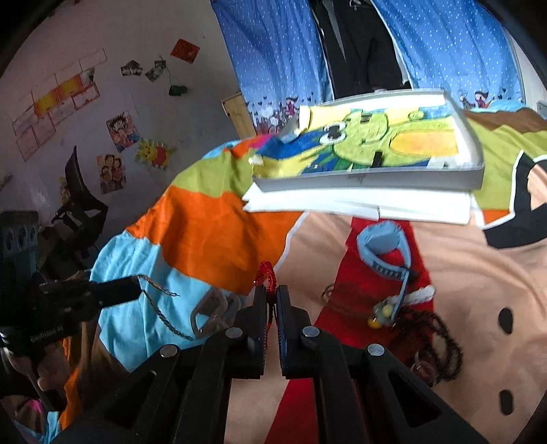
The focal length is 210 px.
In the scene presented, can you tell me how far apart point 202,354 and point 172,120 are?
7.783ft

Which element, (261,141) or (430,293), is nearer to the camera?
(430,293)

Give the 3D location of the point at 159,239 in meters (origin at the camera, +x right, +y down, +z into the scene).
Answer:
(-0.220, 0.003, 0.378)

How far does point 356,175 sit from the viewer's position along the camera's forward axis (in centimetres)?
22.8

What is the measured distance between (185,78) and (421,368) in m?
2.723

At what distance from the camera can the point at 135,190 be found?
170.9cm

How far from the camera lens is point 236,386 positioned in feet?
0.506

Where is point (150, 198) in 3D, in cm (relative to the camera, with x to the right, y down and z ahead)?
(-119.8, -39.6, 184.3)

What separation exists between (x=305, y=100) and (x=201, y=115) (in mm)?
1575

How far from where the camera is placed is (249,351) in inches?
2.79

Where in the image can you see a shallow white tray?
(475, 161)

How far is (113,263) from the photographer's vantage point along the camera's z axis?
0.425 meters

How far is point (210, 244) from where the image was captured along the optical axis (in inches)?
12.89

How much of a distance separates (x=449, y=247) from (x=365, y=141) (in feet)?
0.695

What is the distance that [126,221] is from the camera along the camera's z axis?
170.1 cm

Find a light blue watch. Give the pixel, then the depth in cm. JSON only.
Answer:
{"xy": [382, 239], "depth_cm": 20.8}

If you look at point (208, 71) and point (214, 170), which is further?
point (208, 71)

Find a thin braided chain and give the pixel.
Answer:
[165,321]

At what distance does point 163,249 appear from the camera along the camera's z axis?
34.2cm

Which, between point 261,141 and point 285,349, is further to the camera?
point 261,141

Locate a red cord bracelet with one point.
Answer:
[266,271]
